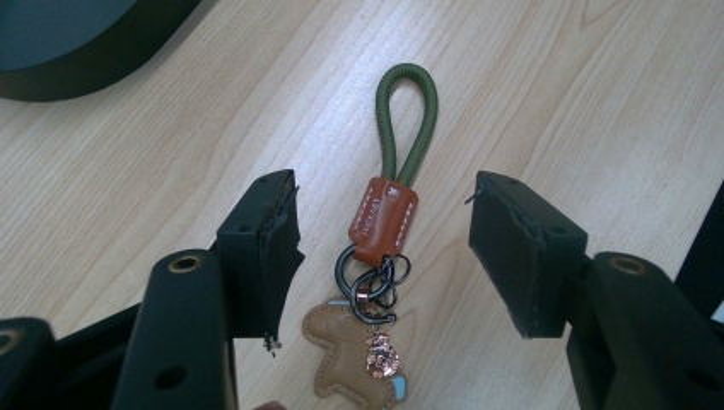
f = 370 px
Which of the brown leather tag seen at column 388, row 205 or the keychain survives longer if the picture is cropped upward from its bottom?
the brown leather tag
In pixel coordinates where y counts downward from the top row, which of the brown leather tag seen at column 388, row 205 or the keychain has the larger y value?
the keychain
